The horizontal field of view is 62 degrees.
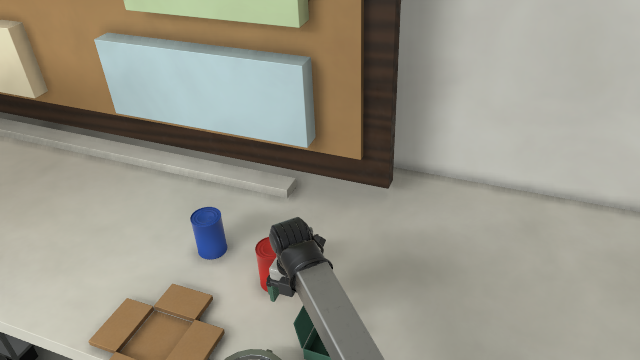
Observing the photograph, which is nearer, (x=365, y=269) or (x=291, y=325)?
(x=291, y=325)

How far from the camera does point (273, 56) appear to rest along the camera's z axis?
143.6 cm

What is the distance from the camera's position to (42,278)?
4.683 feet

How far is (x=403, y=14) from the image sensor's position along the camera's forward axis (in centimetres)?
147.9

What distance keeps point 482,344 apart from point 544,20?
811 mm

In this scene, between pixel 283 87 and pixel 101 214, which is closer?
pixel 283 87

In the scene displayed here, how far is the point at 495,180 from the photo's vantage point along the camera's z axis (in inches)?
65.49

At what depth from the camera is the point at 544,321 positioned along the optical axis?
1243 mm

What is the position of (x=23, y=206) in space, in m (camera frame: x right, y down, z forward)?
(-0.936, 0.084, 1.690)

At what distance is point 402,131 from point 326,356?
0.798m

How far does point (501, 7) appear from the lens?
137.2 cm

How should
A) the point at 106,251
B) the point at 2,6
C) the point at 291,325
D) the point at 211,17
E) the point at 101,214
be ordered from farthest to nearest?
the point at 2,6 > the point at 101,214 > the point at 106,251 > the point at 211,17 > the point at 291,325

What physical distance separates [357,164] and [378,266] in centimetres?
33.1

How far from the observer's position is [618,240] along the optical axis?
4.758ft

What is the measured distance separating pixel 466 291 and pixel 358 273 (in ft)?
0.896

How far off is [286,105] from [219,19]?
0.283 m

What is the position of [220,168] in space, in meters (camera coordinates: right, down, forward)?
(-0.328, -0.038, 1.763)

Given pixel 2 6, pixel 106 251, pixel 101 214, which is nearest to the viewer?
pixel 106 251

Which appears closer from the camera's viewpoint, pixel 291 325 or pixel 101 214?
pixel 291 325

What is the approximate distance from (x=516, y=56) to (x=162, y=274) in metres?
1.106

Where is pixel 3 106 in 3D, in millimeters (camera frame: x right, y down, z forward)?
(-1235, -287, 2088)

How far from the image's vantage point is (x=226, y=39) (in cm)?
149.2

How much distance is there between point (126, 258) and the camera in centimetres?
147.6
